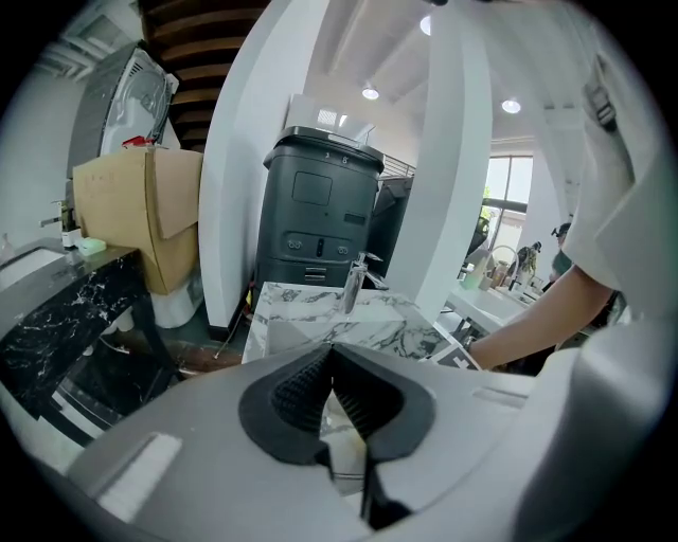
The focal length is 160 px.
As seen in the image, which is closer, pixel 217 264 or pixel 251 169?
pixel 217 264

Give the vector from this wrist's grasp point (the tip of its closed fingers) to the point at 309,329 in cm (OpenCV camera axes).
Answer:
(-7.2, 9.7, 26.6)

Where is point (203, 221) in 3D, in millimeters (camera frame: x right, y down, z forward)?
(-503, -180, 496)

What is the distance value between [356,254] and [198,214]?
0.724 m

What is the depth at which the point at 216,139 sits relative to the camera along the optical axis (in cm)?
39.6

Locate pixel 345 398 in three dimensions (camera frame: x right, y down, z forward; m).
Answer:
(0.007, 0.086, 0.088)

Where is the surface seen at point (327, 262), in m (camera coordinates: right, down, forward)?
(-0.039, -0.033, 0.772)

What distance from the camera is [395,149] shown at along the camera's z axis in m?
4.405

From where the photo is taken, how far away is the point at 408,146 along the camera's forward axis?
435.7 cm

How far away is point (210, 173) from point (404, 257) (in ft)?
2.797

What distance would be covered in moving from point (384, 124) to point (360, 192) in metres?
5.583

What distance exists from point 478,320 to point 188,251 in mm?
1212

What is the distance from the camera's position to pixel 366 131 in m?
4.179

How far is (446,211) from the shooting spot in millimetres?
474

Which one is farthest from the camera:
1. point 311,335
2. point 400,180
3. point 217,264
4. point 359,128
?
point 359,128

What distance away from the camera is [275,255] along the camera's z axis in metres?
0.701

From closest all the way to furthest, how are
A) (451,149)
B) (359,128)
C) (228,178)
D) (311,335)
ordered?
(311,335), (451,149), (228,178), (359,128)

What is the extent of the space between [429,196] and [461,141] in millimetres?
241

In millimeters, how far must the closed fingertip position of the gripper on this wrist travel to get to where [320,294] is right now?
334

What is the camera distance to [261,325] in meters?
0.264

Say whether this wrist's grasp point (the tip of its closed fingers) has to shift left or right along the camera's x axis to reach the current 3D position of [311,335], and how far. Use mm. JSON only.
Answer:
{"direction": "left", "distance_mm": 68}

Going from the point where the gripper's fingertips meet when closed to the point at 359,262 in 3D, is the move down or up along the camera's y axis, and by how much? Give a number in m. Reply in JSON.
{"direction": "up", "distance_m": 0.070}

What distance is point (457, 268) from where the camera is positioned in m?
0.580

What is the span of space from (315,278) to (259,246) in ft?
1.042

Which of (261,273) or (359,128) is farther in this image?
(359,128)

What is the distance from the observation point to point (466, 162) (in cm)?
41.2

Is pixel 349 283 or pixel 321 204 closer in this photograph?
pixel 349 283
